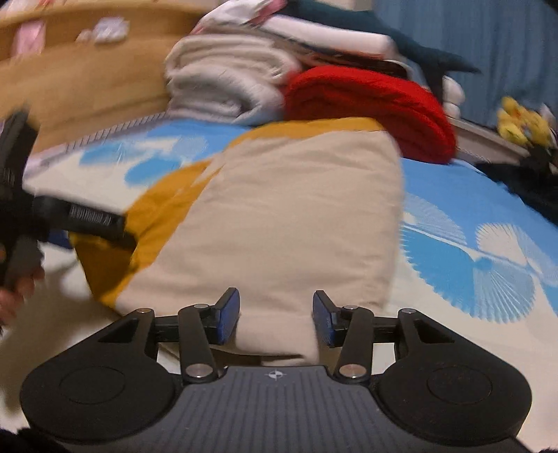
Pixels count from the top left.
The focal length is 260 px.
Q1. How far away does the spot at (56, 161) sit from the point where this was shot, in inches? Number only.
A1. 25.0

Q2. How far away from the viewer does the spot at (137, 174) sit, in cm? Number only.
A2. 53.5

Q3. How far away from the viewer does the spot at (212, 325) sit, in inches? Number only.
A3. 3.7

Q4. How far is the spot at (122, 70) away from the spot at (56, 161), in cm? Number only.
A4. 45.6

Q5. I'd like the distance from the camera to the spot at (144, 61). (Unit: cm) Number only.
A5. 84.2

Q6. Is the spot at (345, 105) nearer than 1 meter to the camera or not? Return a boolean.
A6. true

